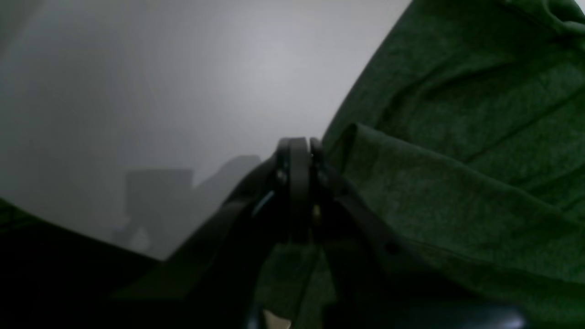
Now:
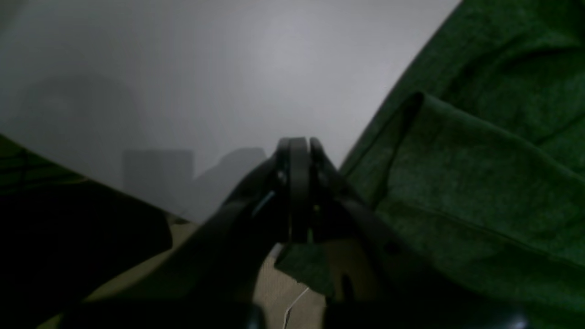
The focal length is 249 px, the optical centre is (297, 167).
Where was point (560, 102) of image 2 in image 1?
[485, 121]
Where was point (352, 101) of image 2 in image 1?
[295, 135]
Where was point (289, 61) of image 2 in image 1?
[236, 103]
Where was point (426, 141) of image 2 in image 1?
[365, 167]
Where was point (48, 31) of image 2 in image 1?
[17, 90]
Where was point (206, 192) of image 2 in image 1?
[169, 227]
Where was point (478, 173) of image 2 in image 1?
[416, 193]
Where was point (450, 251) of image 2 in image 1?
hidden
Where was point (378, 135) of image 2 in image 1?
hidden
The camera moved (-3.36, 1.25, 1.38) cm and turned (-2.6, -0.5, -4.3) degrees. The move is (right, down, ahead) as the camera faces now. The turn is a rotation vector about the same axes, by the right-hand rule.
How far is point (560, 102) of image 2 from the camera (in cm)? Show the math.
Match in image 1: (485, 121)
Lens distortion: too large to triangulate
Estimated depth ~ 15.5 cm
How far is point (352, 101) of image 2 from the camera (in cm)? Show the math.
Match in image 1: (295, 135)
Lens distortion: small
Without the rotation = (295, 135) rotated by (2.6, 0.5, 4.3) degrees = (300, 123)
Shift in x = 300 - 352 = -52 px
Pixels from centre = 300 - 297 = 3 px
Depth = (focal length * move right - pixels from centre * move ahead) / shift = (249 * (-3.36) - 3 * 1.38) / (-52) = (-836.64 - 4.14) / (-52) = -840.78 / (-52) = 16.2 cm
